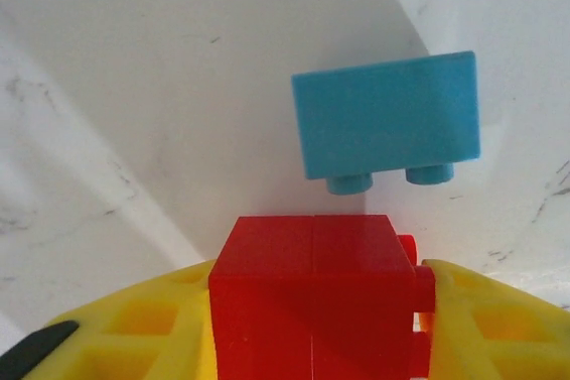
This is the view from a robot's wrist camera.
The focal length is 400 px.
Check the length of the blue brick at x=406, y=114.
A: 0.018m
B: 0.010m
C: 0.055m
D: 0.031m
D
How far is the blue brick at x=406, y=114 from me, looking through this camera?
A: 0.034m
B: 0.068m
B
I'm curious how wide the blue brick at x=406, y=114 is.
0.018m
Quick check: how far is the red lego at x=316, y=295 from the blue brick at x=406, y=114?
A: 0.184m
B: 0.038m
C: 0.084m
B
